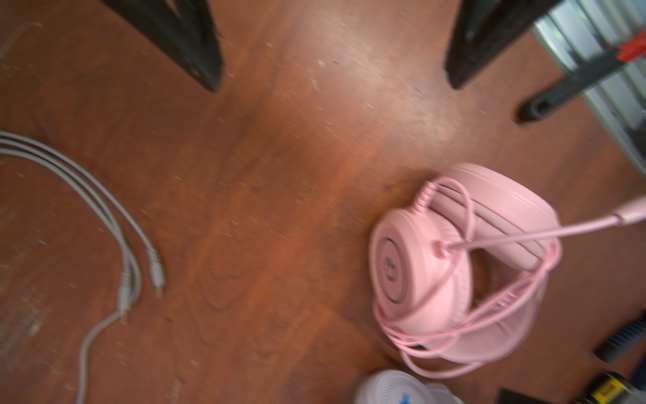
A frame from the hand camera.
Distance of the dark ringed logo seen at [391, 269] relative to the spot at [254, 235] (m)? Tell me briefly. roughly 0.14 m
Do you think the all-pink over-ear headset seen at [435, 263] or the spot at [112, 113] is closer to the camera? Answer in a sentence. The all-pink over-ear headset seen at [435, 263] is nearer.
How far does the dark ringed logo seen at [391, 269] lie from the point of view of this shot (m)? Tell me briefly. 0.20 m, roughly.
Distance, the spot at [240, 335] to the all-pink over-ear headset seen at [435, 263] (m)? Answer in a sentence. It comes to 0.22 m.
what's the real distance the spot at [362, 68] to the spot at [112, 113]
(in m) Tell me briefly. Close to 0.22 m.
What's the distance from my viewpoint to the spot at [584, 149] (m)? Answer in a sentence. It's about 0.27 m away.
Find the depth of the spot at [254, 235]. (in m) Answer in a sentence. The camera is 0.23 m from the spot at [254, 235].
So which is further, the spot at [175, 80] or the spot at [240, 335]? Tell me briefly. Looks like the spot at [240, 335].
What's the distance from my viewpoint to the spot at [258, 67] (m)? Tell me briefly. About 0.20 m.
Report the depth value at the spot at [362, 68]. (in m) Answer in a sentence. It's roughly 0.21 m from the lens.
